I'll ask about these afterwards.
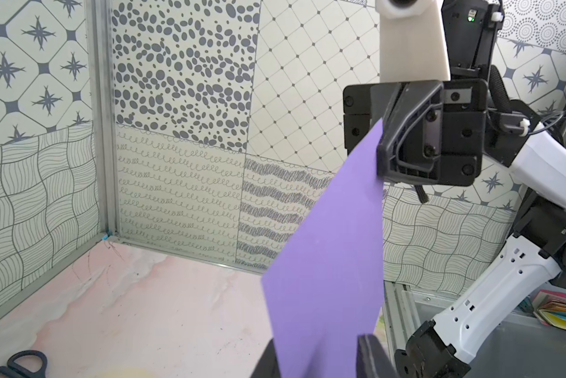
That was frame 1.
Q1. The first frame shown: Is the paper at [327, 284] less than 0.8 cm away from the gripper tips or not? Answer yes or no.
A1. no

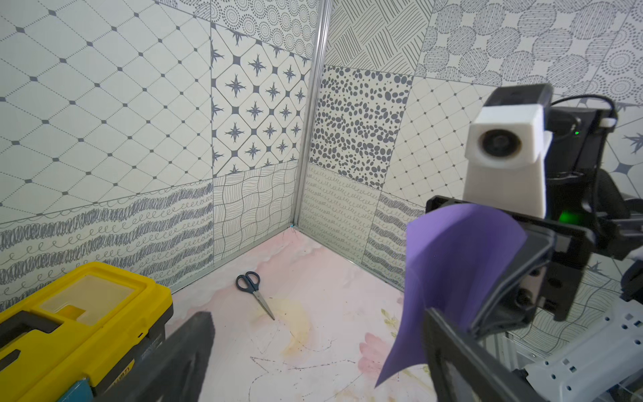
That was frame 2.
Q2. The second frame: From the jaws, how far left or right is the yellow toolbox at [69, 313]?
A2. 36.4 cm to the left

